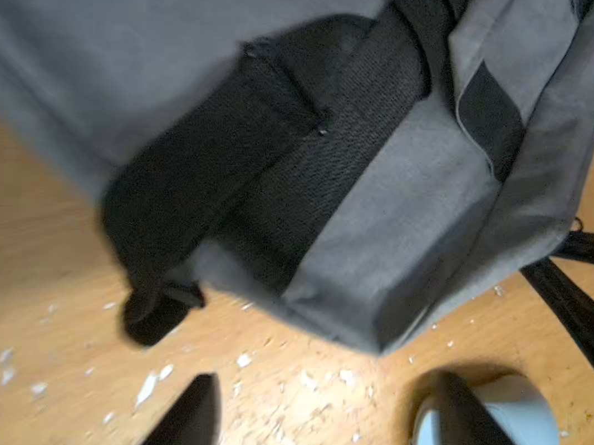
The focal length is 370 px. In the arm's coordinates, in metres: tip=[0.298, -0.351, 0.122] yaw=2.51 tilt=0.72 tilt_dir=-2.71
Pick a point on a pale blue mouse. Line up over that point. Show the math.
Pale blue mouse: at (525, 421)
Spot straight below the gripper: (228, 308)
Gap right in the picture ~ 0.177 m
Gap up in the picture ~ -0.071 m
Picture right, in the arm's axes = (cos(yaw), sin(yaw)) = (cos(2.51), sin(2.51)) = (-0.807, 0.590)
Picture up, in the arm's axes = (-sin(yaw), cos(yaw)) = (-0.590, -0.807)
Move = gap right * picture right + gap up * picture up = 0.177 * (-0.807, 0.590) + (-0.071) * (-0.590, -0.807) = (-0.101, 0.162) m
New position = tip + move = (0.298, -0.351) + (-0.101, 0.162) = (0.197, -0.189) m
Distance to move = sqrt((-0.101)**2 + 0.162**2) = 0.191 m
Lined up to begin with (within 0.02 m)? 0.191 >= 0.02, so no
